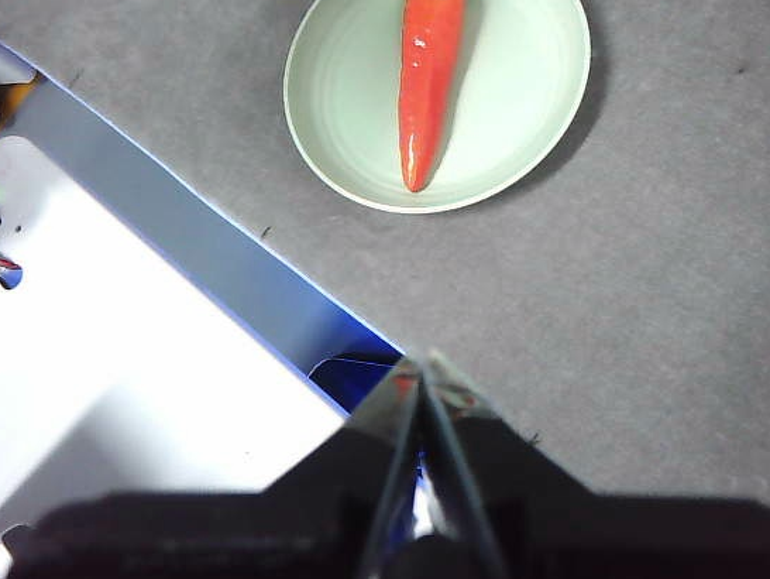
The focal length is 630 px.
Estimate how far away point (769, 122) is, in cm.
36.8
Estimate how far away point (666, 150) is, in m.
0.379
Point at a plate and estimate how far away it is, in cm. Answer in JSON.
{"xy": [522, 65], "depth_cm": 41.4}
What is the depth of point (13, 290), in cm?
46.4
